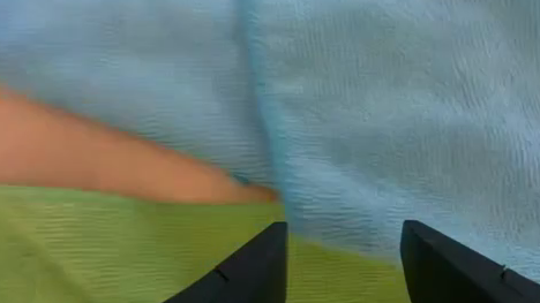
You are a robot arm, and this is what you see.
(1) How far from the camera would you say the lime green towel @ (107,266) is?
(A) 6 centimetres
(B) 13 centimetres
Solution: B
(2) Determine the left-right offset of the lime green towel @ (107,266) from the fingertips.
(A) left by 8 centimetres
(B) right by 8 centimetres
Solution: A
